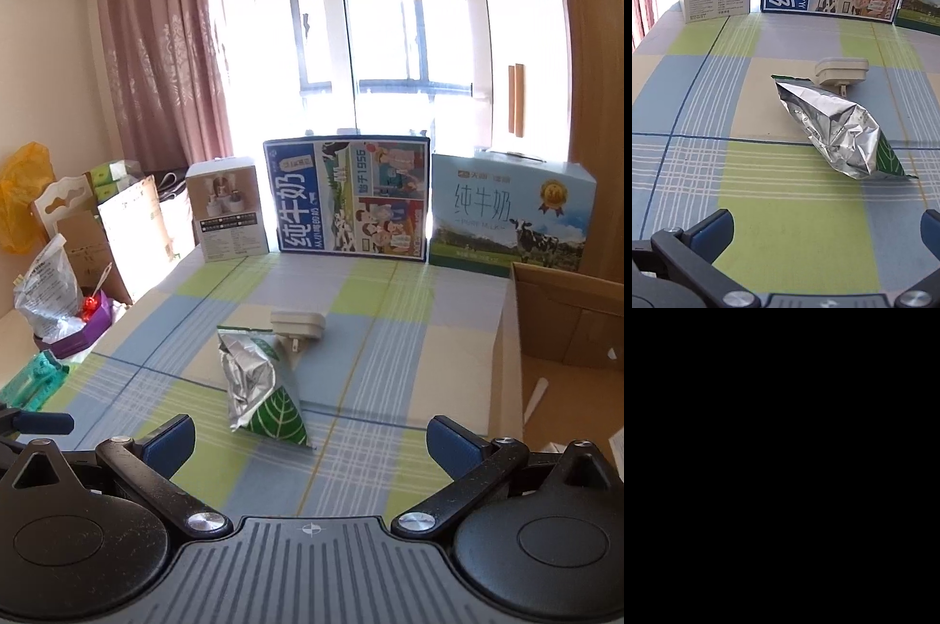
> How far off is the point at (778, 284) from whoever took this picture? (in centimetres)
Seen from the camera, the point at (778, 284) lies at a depth of 24.0 cm.
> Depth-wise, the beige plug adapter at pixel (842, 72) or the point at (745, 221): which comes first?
Comparing the beige plug adapter at pixel (842, 72) with the point at (745, 221), the nearer to the camera is the point at (745, 221).
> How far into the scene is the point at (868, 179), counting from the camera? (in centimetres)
The point at (868, 179) sits 31.7 cm from the camera.
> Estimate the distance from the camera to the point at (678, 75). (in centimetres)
Along the camera's viewing axis, the point at (678, 75) is 41.5 cm out.
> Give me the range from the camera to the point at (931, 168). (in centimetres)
From the lens, the point at (931, 168) is about 33.0 cm away.
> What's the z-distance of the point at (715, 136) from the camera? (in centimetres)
Judging by eye, the point at (715, 136) is 34.6 cm from the camera.
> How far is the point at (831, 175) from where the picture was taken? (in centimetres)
The point at (831, 175) has a depth from the camera of 31.8 cm.
